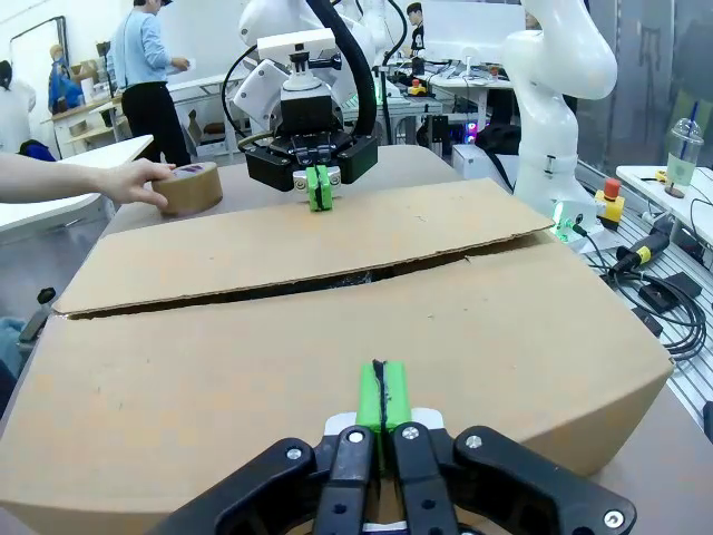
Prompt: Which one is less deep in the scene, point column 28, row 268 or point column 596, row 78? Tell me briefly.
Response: point column 596, row 78

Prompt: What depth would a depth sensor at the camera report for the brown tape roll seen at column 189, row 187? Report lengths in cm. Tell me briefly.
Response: The brown tape roll seen at column 189, row 187 sits about 56.7 centimeters away.

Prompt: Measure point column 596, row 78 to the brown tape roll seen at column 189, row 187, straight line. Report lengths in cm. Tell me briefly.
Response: 64.8 centimeters

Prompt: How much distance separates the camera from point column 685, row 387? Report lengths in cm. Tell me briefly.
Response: It's about 40.3 centimeters away.

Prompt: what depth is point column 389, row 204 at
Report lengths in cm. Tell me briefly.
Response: Roughly 30.9 centimeters from the viewpoint.

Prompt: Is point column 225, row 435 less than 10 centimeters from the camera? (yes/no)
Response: no

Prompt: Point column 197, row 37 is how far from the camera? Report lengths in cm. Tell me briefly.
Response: Approximately 314.4 centimeters.

